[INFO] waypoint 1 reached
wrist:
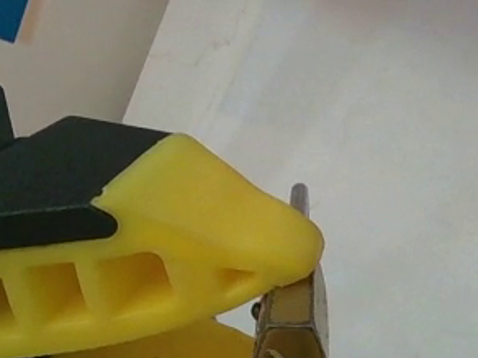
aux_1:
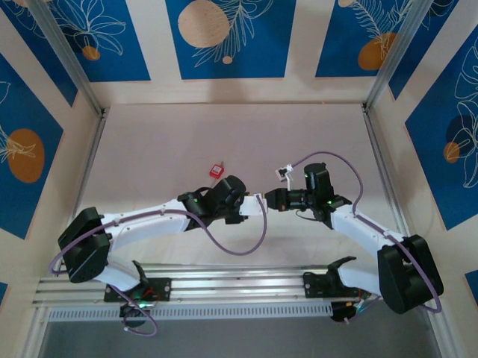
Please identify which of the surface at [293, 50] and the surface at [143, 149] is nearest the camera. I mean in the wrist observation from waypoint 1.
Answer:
the surface at [143, 149]
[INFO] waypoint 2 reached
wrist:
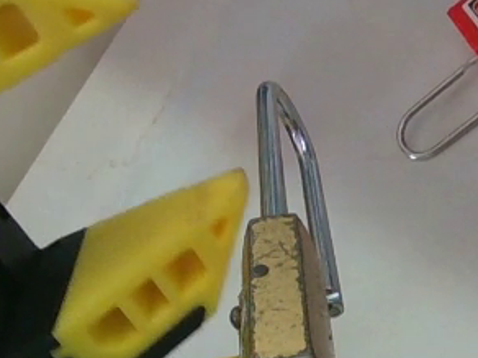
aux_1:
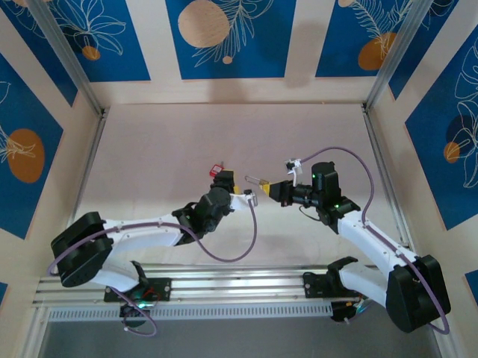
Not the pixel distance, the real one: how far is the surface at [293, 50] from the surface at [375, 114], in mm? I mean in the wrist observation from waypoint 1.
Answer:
114 mm
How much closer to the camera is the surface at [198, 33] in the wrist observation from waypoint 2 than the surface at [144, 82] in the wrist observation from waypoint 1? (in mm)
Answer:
121 mm
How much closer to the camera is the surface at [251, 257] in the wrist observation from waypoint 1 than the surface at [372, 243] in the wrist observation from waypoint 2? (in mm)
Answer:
216 mm
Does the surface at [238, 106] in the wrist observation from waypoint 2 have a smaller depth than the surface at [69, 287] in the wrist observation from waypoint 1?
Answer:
no
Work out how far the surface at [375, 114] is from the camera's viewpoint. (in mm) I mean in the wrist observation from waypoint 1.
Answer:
328 mm
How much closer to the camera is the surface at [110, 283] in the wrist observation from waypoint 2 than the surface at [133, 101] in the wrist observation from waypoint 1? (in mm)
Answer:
551 mm
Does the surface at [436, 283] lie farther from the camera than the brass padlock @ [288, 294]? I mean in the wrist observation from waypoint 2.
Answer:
yes
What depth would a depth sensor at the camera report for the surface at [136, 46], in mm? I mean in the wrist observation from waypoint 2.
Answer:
665 mm
